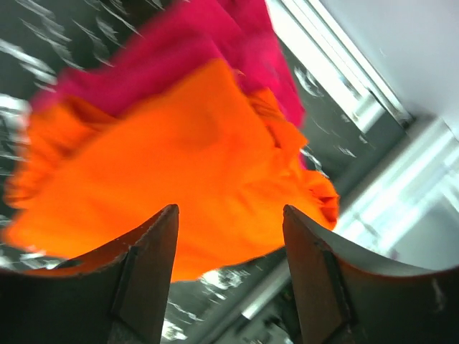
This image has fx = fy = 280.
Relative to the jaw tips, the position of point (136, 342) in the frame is lower.
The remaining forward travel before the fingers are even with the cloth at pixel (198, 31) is 20.5 centimetres.
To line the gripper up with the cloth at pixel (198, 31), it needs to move 3.1 centimetres left.
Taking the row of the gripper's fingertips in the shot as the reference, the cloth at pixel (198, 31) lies above it.
